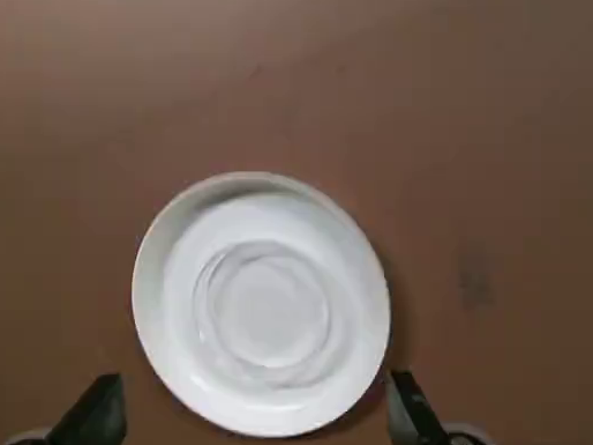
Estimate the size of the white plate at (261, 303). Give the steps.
Physical span ≈ 18.6 cm
Edge pixels: (164, 208), (356, 400)
Apparent span = √((356 − 164)² + (400 − 208)²) = 272 px
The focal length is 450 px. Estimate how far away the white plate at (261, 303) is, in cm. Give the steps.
Depth = focal length × physical span / apparent span = 450 × 18.6 / 272 = 30.8 cm
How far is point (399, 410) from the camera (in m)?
0.120
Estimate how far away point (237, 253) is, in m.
0.323
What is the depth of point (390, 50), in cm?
28.2
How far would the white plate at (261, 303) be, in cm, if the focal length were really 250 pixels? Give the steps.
Depth = focal length × physical span / apparent span = 250 × 18.6 / 272 = 17.1 cm
